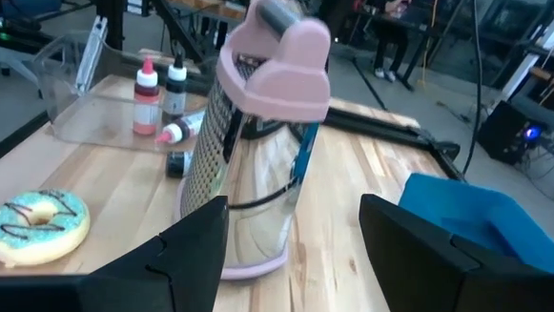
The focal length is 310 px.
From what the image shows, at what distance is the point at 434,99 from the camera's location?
14.037 feet

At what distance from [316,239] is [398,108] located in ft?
11.43

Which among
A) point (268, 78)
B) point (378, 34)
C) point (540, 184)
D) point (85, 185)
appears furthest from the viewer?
point (378, 34)

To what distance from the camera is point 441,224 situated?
0.51 m

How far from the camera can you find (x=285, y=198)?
0.937 feet

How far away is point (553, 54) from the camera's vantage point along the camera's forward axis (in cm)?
338.5

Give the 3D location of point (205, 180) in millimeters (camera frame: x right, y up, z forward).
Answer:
(-66, -23, 284)

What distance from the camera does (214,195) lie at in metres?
0.27

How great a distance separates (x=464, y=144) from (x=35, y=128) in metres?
3.61

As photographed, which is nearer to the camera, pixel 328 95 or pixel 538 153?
pixel 328 95

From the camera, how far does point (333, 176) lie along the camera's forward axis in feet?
1.76

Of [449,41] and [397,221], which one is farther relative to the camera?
[449,41]

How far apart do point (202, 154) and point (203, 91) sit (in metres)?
0.37

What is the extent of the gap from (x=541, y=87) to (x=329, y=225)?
4.03 metres

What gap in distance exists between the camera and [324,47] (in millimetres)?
211

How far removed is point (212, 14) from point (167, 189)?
1.32m

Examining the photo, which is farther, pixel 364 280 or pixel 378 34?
pixel 378 34

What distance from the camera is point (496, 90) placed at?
4.98m

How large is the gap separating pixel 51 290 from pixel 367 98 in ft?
12.22

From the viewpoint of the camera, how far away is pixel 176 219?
0.36 meters

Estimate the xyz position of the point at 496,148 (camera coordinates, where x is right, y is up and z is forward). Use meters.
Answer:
(2.238, 0.078, 3.164)

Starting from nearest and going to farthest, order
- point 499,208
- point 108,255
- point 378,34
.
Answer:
point 108,255
point 499,208
point 378,34

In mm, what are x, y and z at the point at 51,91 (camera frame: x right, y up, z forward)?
(-287, 83, 388)
